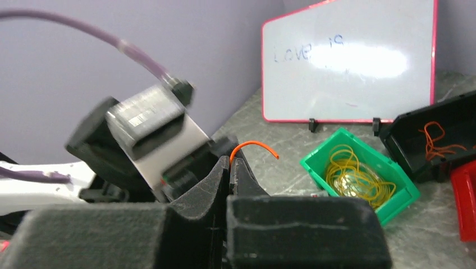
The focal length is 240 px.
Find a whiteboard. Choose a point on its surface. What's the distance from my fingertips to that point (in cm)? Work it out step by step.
Where the fingertips would meet: at (232, 164), depth ≈ 14.9 cm
Whiteboard: at (347, 50), depth ≈ 57.0 cm
Forward = object depth - fingertip depth = 57.0 - 14.9 = 42.1 cm
Right of the fingertips ≈ 25.4 cm
Down from the fingertips ≈ -21.5 cm
Distance = sqrt(forward^2 + right^2 + down^2) = sqrt(42.1^2 + 25.4^2 + (-21.5)^2) = 53.7 cm
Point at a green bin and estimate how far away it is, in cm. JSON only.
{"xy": [314, 162], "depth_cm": 52.8}
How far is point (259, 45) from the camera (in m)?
0.84
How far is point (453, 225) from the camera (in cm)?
39.9
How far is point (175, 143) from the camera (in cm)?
17.9
